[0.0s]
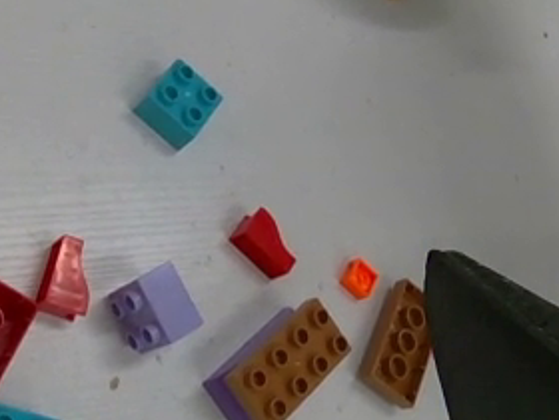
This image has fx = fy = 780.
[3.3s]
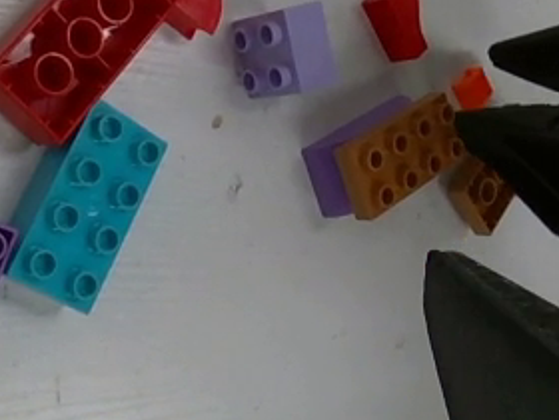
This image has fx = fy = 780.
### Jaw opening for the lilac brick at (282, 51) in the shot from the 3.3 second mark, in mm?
37

